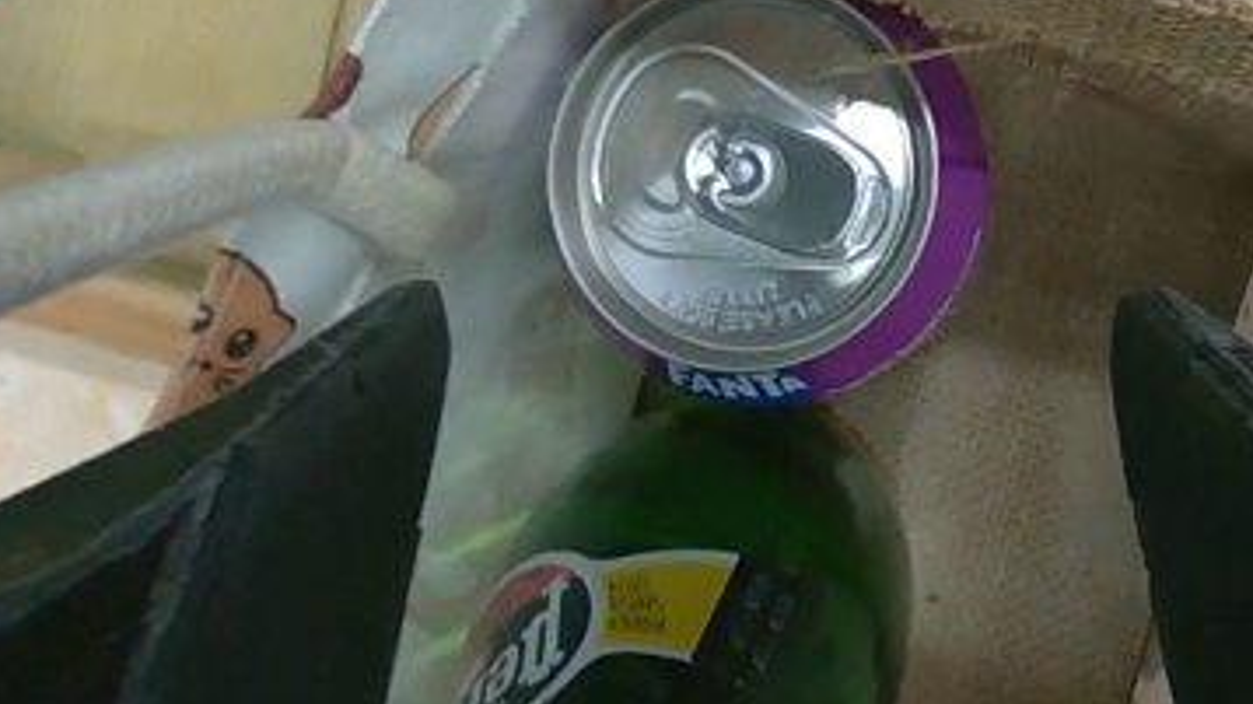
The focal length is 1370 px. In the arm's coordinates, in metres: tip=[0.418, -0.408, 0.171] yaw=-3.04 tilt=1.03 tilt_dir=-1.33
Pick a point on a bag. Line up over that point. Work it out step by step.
Bag: at (1142, 29)
Going straight down, the gripper lands at: (845, 331)
Offset right in the picture ≈ 0.040 m
Offset up in the picture ≈ 0.033 m
Picture right, in the arm's axes = (cos(yaw), sin(yaw)) = (cos(-3.04), sin(-3.04)) = (-0.995, -0.101)
Picture up, in the arm's axes = (-sin(yaw), cos(yaw)) = (0.101, -0.995)
Move = offset right × picture right + offset up × picture up = 0.040 × (-0.995, -0.101) + 0.033 × (0.101, -0.995) = (-0.036, -0.037) m
New position = tip + move = (0.418, -0.408) + (-0.036, -0.037) = (0.382, -0.445) m
Distance to move = √((-0.036)² + (-0.037)²) = 0.052 m
Already lined up (within 0.02 m)? 0.052 ≥ 0.02, so no
